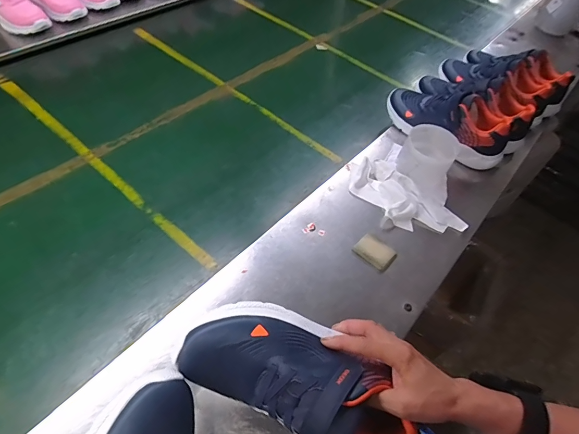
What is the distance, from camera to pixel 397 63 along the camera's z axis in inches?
44.13

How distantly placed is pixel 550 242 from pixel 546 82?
1039 millimetres

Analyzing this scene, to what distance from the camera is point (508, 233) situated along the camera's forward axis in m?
1.605

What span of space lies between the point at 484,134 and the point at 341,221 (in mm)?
332

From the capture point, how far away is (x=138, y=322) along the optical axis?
0.524m

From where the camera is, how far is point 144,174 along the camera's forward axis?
698 millimetres

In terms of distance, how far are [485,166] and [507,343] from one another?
75.4 cm

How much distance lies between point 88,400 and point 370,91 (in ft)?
2.784

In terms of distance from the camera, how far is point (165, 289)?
553 mm

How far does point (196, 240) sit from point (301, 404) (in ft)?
1.147

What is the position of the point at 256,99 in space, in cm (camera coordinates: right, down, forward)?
(-7.7, -27.6, 86.2)

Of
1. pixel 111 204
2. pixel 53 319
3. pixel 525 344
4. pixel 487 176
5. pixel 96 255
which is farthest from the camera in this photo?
pixel 525 344

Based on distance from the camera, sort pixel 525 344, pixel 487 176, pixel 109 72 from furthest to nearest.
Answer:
pixel 525 344, pixel 109 72, pixel 487 176

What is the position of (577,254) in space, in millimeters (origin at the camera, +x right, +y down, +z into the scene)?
(1234, 160, 1496)

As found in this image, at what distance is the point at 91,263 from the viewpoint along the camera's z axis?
57.1 centimetres

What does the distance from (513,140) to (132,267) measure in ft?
2.524

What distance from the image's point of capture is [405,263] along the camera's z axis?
0.580 metres

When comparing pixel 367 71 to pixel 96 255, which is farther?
pixel 367 71

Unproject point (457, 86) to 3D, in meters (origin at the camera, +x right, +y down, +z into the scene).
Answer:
(0.375, -0.290, 0.795)

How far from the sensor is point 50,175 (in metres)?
0.678

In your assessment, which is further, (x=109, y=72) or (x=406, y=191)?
(x=109, y=72)

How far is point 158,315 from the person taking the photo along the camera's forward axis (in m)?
0.532

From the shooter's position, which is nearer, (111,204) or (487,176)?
(111,204)
